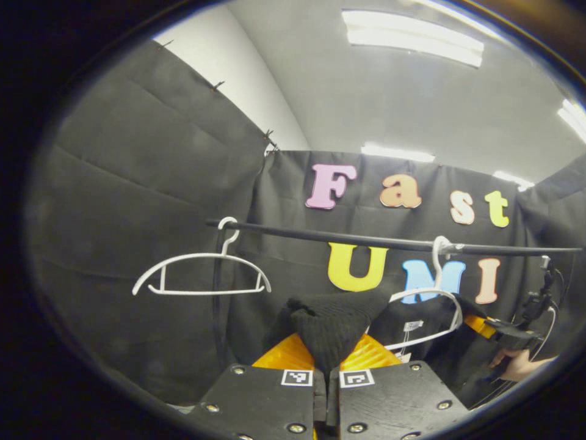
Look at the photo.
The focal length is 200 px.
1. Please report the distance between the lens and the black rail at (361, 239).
31 centimeters
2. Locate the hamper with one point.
not visible
